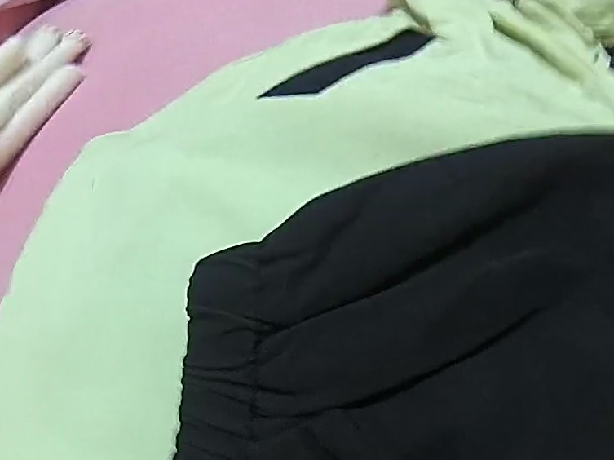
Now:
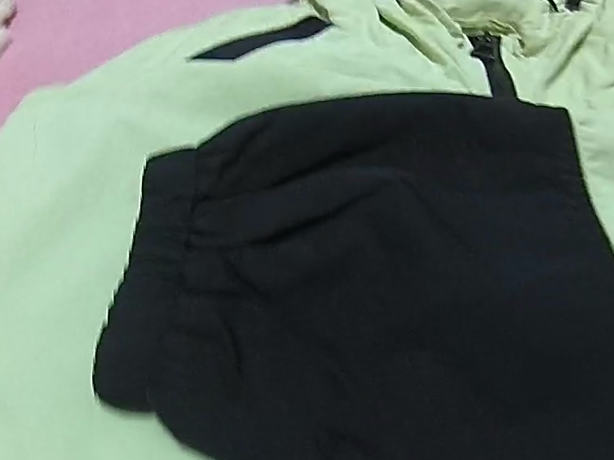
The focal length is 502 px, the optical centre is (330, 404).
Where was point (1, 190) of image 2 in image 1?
[50, 265]
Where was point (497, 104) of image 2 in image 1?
out of view
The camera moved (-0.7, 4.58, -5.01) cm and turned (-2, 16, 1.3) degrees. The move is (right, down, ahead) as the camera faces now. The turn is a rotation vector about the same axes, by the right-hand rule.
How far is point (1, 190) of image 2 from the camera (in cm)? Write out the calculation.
Same point in image 1: (50, 265)
Lens distortion: too large to triangulate
Depth ≈ 20.4 cm
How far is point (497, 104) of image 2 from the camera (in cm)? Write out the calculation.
Same point in image 1: out of view, so can't triangulate
Depth ≈ 20.1 cm
